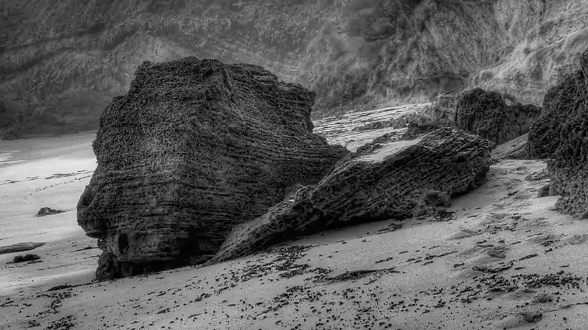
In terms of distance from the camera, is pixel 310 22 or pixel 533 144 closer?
pixel 533 144

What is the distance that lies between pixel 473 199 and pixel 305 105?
8.53ft

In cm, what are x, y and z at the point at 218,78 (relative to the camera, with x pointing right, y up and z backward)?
(-75, 86, -938)

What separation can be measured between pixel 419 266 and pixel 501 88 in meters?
9.95

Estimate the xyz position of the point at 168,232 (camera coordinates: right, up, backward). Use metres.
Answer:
(-1.10, -0.60, -8.40)

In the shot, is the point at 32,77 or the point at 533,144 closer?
the point at 533,144

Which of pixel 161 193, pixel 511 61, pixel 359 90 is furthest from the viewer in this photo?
pixel 359 90

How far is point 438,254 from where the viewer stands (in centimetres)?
648

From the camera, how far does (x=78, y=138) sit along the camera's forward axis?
41169mm

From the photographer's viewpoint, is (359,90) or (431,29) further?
(359,90)

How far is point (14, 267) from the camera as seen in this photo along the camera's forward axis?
9804 millimetres

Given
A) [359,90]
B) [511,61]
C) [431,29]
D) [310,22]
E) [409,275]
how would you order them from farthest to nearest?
[310,22] → [359,90] → [431,29] → [511,61] → [409,275]

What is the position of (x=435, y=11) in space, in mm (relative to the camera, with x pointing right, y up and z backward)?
(3449, 3800, -23826)

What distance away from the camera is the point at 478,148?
8958 millimetres

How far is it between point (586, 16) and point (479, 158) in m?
8.35

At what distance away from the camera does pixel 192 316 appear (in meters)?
6.03

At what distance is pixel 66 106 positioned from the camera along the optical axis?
50.6 metres

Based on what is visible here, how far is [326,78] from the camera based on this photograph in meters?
32.3

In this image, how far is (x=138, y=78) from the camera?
31.4 ft

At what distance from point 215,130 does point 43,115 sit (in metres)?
43.3

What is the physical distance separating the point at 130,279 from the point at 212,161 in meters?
1.38

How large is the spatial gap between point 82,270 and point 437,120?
306 inches

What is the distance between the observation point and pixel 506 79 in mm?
16018
